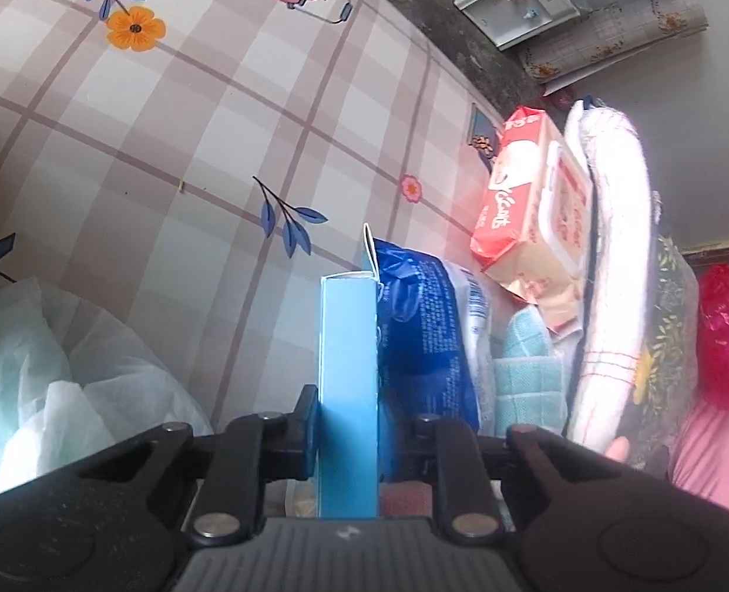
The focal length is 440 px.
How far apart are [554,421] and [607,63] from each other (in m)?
1.581

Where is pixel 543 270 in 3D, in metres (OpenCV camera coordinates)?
(0.140, -0.020, 0.324)

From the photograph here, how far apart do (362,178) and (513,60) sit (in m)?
1.506

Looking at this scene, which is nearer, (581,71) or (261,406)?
(261,406)

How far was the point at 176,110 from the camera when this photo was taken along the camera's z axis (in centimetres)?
20.8

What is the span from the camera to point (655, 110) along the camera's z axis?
59.06 inches

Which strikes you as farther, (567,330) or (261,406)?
(567,330)

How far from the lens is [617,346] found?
1.157 feet

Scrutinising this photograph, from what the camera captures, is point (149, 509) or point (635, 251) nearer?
point (149, 509)

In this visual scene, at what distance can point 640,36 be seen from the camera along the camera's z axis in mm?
1128

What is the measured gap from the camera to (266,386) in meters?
0.226

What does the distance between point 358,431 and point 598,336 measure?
32.3cm

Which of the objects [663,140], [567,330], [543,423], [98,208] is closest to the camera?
[98,208]

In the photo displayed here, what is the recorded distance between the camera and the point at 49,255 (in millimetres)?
164

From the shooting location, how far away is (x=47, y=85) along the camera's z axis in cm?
16.2

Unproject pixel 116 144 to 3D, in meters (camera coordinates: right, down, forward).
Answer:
(-0.124, -0.076, 0.187)

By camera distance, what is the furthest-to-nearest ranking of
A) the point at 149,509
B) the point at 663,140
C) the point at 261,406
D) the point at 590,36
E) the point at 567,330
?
the point at 663,140
the point at 590,36
the point at 567,330
the point at 261,406
the point at 149,509

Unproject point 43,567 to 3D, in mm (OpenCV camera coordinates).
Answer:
(-45, 39, 41)

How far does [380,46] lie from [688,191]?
7.523ft

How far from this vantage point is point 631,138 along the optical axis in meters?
0.416

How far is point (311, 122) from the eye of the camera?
262 millimetres

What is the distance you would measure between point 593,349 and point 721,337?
35.1cm

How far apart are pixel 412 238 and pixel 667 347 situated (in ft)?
1.111
